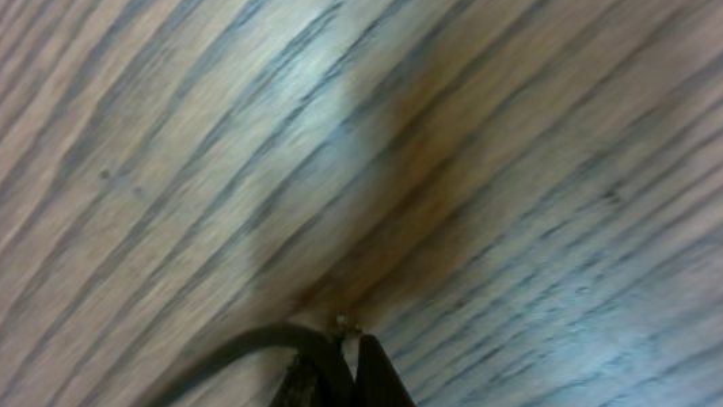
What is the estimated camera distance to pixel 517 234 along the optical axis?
0.307 ft

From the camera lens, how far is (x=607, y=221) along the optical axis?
91mm

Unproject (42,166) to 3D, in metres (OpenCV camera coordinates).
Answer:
(-0.077, -0.009, 0.104)

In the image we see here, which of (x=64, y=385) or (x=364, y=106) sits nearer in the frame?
(x=364, y=106)

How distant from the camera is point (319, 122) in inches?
3.65

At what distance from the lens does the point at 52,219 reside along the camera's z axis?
0.353ft

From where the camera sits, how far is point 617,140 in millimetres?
86

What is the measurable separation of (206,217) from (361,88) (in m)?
0.047

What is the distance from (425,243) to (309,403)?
4.5 centimetres

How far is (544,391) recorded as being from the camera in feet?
0.337

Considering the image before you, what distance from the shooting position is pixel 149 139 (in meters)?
0.099

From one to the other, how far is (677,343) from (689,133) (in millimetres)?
45

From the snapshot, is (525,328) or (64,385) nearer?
(525,328)

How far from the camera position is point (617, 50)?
0.082 m

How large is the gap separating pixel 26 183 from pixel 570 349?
0.135 m

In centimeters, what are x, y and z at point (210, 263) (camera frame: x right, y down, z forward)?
(-3.6, 1.4, 10.5)

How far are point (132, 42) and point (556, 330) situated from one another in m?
0.112

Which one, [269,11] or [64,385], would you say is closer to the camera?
[269,11]

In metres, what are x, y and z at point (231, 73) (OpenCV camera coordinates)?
(-0.028, -0.028, 0.092)

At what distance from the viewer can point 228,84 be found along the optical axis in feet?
0.305
